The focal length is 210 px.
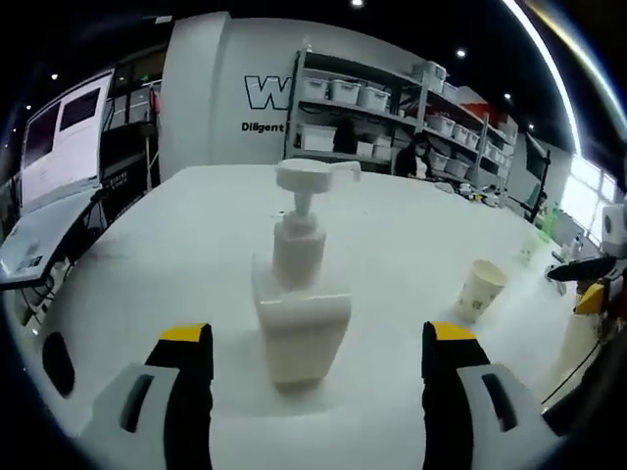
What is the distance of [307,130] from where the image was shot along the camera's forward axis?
2.167m

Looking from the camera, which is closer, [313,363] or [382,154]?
[313,363]

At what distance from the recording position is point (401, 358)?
20.3 cm

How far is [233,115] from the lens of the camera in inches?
85.73

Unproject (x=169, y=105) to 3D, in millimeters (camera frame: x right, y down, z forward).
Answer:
(-1783, -1559, 1622)

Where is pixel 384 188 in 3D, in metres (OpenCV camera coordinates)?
(0.294, -0.209, 0.876)

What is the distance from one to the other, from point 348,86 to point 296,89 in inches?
22.62

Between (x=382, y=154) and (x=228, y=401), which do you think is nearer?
(x=228, y=401)

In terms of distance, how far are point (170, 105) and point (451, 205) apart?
290.4cm

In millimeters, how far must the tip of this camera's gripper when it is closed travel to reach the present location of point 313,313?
7

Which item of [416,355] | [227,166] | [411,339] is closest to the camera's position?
[416,355]

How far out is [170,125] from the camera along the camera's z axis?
176.0cm

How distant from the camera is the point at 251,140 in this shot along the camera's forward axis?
2.429 m

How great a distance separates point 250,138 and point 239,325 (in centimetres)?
271.0

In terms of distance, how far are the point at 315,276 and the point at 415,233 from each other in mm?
464

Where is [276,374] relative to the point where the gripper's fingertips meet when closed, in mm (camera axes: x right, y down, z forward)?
(-33, 68, 21)

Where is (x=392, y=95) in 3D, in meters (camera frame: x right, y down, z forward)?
(1.120, -2.126, 2.480)

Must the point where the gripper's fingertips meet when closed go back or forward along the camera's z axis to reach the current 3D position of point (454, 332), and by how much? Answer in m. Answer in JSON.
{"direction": "back", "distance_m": 0.041}

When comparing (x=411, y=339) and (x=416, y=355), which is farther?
(x=411, y=339)

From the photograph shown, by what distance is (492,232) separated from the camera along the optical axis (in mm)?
633

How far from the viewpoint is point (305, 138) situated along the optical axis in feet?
6.983

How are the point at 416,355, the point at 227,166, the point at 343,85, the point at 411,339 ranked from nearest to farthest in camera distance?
the point at 416,355 < the point at 411,339 < the point at 227,166 < the point at 343,85

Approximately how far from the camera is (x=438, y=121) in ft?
7.755

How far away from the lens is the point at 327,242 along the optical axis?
1.370 ft

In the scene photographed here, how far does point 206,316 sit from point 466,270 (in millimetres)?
505

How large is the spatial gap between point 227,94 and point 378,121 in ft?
7.183

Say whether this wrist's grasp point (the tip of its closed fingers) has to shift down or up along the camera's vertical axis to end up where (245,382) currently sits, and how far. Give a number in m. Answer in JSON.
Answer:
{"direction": "down", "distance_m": 0.099}
